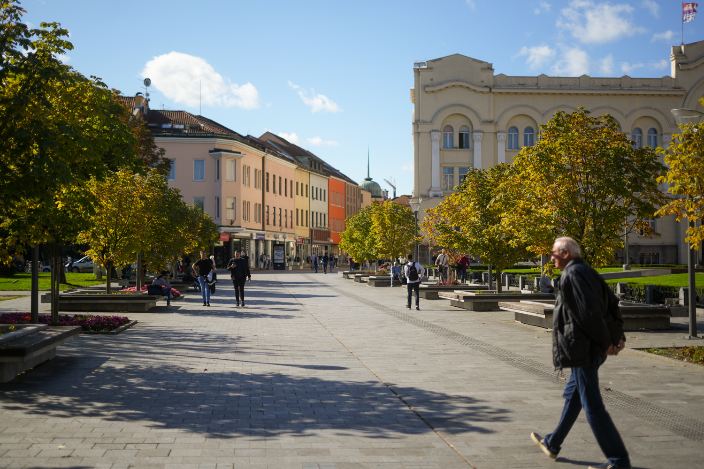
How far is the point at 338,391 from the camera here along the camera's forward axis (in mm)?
8383

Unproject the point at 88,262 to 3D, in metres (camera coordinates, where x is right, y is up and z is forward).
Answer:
(-23.87, -2.53, 63.66)

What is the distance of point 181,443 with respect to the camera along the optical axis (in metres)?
5.99

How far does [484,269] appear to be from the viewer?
145ft

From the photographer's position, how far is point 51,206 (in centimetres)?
954

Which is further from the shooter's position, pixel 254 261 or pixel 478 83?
pixel 254 261

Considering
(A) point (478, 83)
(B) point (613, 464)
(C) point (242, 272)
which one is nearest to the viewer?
(B) point (613, 464)

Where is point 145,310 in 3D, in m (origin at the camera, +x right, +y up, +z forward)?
(-5.98, -2.19, 20.30)

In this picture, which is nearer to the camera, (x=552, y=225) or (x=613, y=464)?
(x=613, y=464)

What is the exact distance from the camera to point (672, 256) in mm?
57406

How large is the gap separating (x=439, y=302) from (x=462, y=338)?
11058 millimetres

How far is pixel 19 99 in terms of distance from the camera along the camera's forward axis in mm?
8805

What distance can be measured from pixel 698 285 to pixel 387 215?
22.1 m

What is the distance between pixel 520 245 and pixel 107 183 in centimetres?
1212

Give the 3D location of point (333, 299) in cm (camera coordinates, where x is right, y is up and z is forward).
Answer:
(-71, -251, 2694)

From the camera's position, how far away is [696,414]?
707 centimetres

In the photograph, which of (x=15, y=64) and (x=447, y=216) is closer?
(x=15, y=64)

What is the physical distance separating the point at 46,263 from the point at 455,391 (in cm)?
7298

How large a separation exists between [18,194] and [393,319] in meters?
11.1

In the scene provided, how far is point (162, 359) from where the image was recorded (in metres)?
11.0

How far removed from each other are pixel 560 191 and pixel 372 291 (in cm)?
1869

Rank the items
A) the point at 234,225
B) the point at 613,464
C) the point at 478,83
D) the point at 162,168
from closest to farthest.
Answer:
the point at 613,464
the point at 162,168
the point at 478,83
the point at 234,225

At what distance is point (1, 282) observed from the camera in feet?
132
